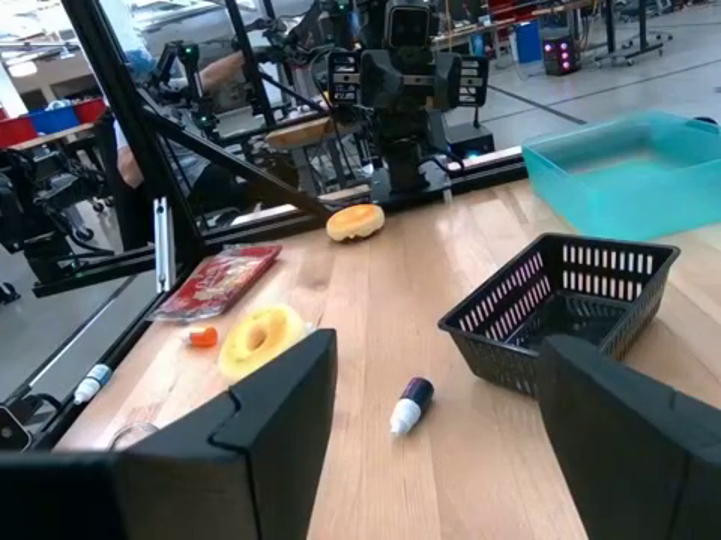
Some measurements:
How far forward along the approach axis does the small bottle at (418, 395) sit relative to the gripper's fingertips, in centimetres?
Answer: 19.0 centimetres
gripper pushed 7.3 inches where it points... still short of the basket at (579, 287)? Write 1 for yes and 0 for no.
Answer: 1
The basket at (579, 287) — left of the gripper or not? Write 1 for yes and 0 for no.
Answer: 0
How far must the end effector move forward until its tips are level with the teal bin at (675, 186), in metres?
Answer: 0.340 metres
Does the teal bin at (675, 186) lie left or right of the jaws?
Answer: right
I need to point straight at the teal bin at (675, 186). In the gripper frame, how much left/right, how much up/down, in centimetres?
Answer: right by 24.3 centimetres and down by 3.1 centimetres
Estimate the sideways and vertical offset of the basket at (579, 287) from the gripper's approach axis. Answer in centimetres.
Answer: right by 14.7 centimetres and down by 10.7 centimetres
